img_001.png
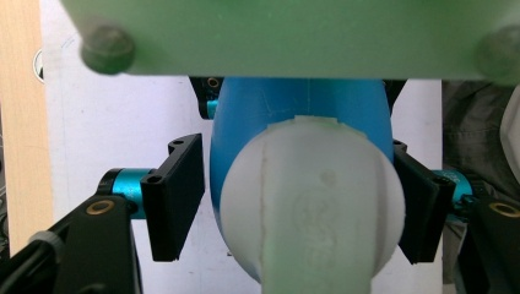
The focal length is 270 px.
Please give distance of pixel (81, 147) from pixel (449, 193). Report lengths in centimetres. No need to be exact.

40 cm

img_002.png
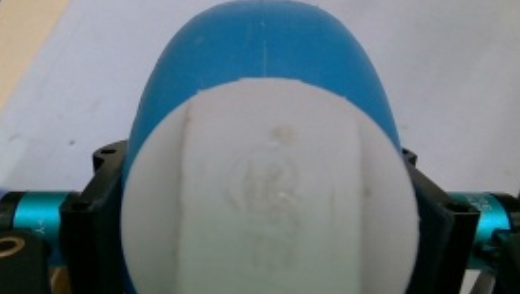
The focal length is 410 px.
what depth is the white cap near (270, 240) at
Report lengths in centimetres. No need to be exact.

6 cm

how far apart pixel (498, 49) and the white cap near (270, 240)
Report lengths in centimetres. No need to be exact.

47 cm

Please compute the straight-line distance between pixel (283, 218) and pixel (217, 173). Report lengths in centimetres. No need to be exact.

1 cm

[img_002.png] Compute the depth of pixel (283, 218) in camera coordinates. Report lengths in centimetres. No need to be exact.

6 cm

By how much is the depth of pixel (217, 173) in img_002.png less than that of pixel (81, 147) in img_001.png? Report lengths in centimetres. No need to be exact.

30 cm

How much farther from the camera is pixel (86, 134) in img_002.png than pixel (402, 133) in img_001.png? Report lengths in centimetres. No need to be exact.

11 cm

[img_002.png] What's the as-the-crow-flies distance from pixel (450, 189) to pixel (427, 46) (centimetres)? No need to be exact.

15 cm

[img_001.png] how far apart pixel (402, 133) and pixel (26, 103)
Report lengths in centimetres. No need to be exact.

52 cm

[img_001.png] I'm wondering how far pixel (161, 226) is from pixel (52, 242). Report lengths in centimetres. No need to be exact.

3 cm

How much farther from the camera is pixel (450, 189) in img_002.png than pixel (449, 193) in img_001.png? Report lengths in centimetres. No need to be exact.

33 cm

